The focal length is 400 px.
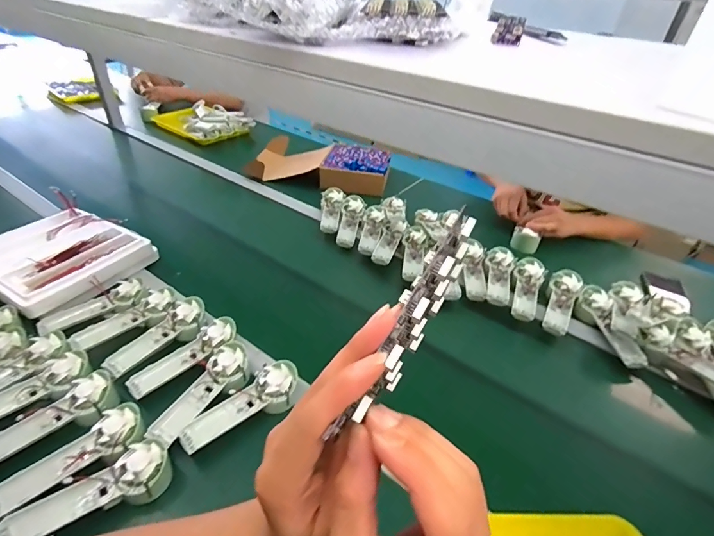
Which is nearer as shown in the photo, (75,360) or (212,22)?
(212,22)

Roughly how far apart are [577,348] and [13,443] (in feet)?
2.94

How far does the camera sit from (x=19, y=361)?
62.4 centimetres

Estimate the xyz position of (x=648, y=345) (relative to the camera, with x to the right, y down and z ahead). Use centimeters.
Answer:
(51.3, 13.6, 70.1)

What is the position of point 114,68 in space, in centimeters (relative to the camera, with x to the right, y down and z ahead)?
(-96.4, -79.3, 158.0)

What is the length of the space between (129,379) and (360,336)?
55.2 cm

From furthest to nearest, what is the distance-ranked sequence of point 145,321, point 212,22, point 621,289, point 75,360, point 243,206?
point 243,206 → point 621,289 → point 145,321 → point 75,360 → point 212,22

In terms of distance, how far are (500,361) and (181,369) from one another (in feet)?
1.73

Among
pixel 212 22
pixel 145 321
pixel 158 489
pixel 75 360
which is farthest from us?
pixel 145 321

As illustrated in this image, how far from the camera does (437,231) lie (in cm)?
93.3

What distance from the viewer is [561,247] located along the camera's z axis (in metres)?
1.10

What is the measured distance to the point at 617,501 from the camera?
1.855 feet

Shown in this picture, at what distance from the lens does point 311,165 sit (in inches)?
46.25

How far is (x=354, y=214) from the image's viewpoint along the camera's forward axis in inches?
39.90

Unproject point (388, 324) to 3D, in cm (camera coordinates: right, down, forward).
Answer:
(1.5, 2.8, 19.5)

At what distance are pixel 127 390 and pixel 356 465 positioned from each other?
54.9cm

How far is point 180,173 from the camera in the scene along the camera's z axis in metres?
1.63

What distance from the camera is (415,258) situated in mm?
887

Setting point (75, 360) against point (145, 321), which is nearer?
point (75, 360)

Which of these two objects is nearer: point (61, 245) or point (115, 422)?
point (115, 422)

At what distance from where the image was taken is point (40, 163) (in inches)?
70.47

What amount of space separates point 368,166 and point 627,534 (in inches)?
38.83

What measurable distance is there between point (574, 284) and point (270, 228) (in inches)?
48.86
